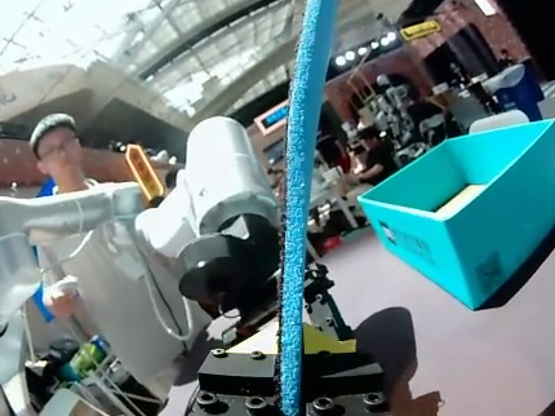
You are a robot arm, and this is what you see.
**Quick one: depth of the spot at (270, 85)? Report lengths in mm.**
6896

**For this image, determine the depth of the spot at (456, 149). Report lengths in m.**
0.561

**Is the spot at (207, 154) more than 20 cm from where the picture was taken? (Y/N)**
Y

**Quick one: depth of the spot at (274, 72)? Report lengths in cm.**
661.8

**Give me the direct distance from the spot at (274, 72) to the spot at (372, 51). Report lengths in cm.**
260.1

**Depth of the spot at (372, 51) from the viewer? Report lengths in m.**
5.471

